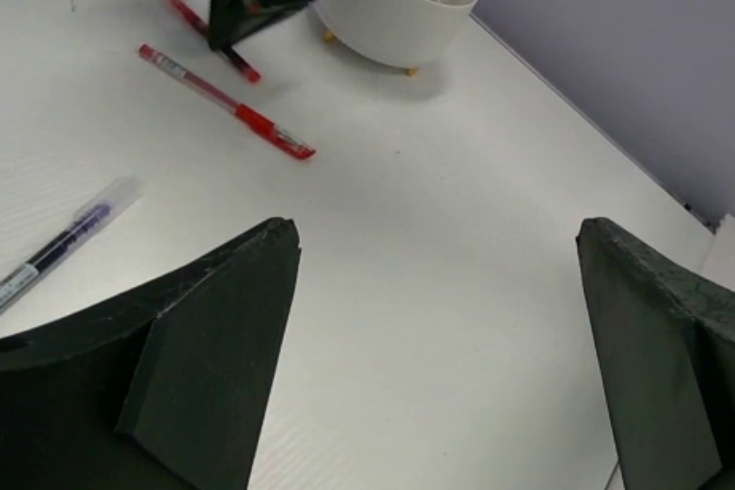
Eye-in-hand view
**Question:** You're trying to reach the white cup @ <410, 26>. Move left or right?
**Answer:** Left.

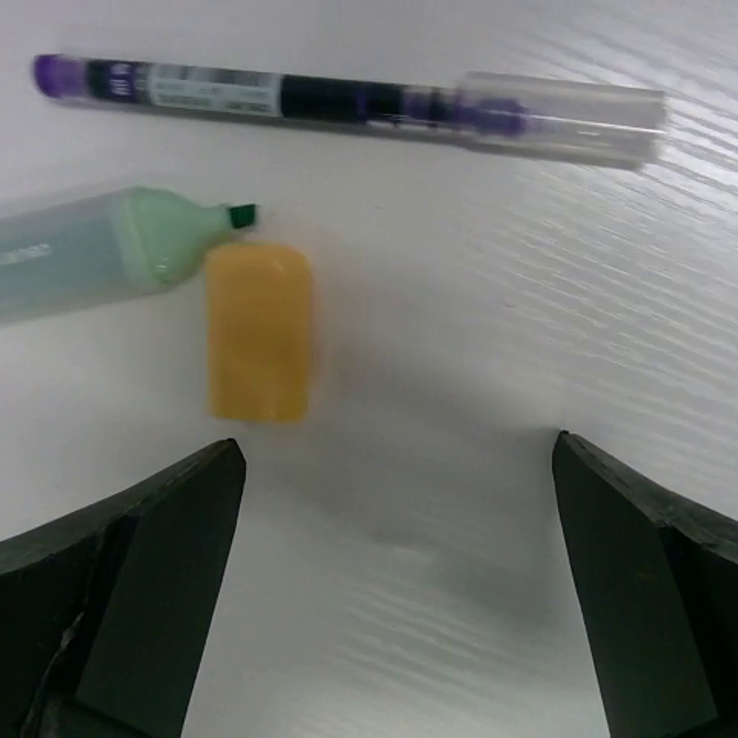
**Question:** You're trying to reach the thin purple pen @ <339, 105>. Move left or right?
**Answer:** Left.

